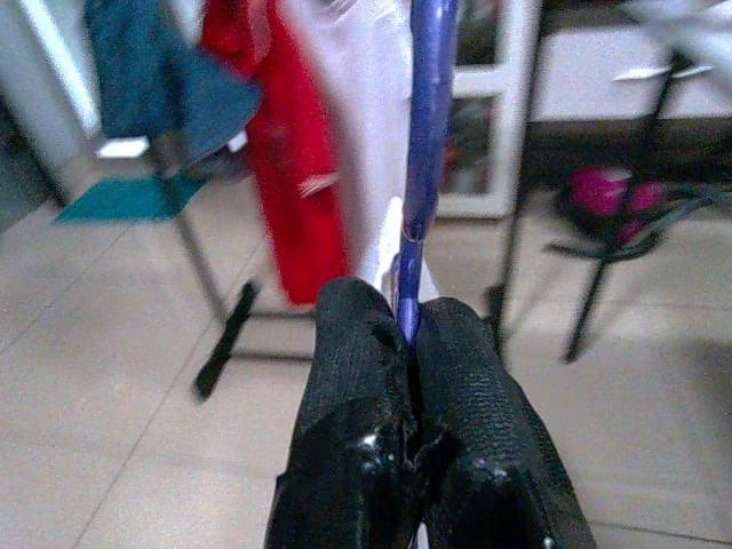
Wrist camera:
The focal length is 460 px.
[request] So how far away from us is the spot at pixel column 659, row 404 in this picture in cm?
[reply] approximately 94 centimetres
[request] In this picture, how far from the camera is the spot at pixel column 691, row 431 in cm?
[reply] approximately 89 centimetres
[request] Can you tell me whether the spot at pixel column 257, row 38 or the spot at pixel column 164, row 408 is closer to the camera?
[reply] the spot at pixel column 257, row 38
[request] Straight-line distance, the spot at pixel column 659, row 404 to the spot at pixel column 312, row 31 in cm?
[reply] approximately 96 centimetres
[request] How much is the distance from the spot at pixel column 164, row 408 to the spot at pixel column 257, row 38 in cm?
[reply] approximately 82 centimetres
